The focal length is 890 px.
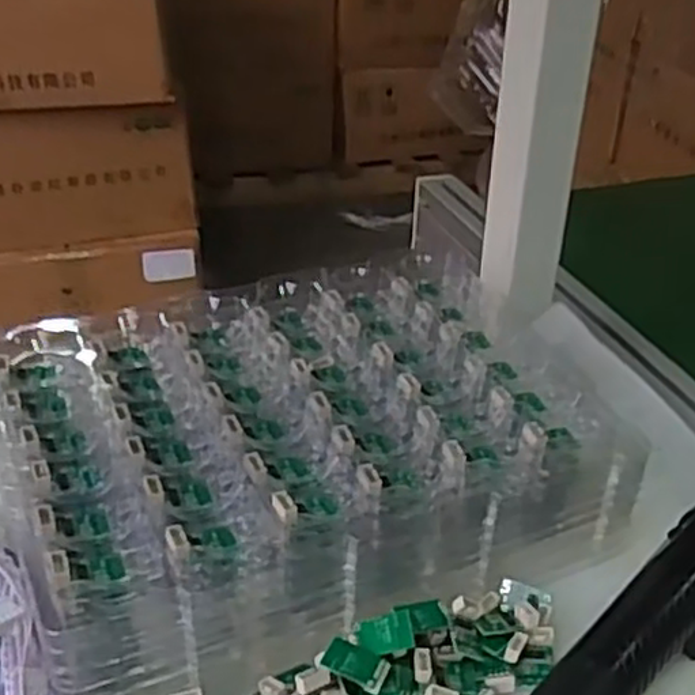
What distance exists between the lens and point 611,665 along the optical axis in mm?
339

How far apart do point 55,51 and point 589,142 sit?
4.000 feet

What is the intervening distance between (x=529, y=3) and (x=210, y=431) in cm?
30.2

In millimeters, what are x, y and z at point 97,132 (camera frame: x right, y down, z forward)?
(-498, -425, 1930)

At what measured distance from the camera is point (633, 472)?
429 millimetres

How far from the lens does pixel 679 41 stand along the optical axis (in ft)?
6.25

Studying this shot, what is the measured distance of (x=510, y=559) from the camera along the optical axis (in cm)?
42.2

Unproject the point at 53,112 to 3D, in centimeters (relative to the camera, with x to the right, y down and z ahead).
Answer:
(-56.1, -44.6, 186.1)

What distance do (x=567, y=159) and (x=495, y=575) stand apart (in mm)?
280

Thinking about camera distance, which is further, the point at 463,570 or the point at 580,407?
the point at 580,407

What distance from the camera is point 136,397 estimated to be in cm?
44.8

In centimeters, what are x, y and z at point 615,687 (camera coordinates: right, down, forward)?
(10.7, 13.6, 33.6)

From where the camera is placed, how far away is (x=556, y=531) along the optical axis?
41.5 centimetres

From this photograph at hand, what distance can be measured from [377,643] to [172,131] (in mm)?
1718

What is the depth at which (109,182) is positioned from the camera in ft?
6.46

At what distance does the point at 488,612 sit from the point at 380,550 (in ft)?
0.19

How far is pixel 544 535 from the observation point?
0.41 metres

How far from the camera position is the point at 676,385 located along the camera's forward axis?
58.9 centimetres

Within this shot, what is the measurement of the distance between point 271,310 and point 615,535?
0.23 m
